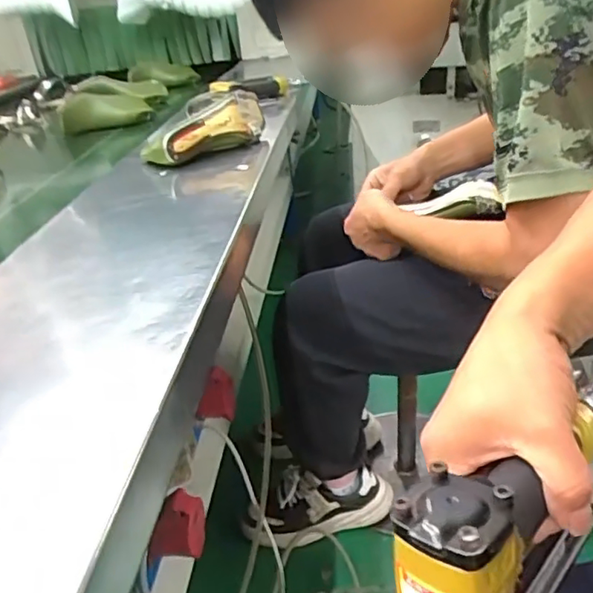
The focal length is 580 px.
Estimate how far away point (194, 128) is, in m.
0.891
